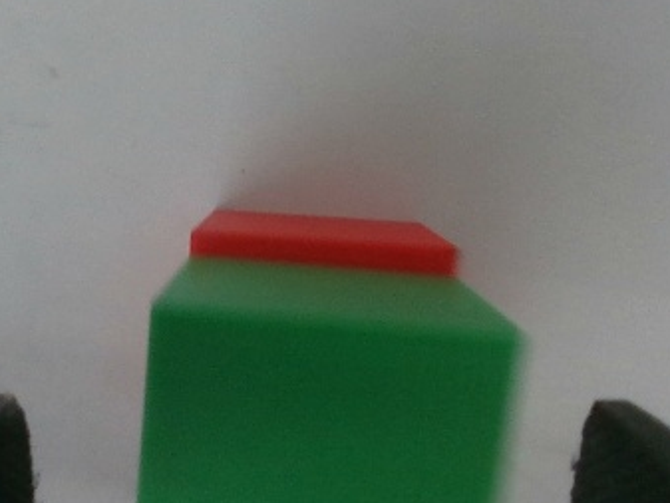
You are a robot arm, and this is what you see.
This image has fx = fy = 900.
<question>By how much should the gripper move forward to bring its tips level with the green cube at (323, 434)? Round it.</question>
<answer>approximately 0.03m</answer>
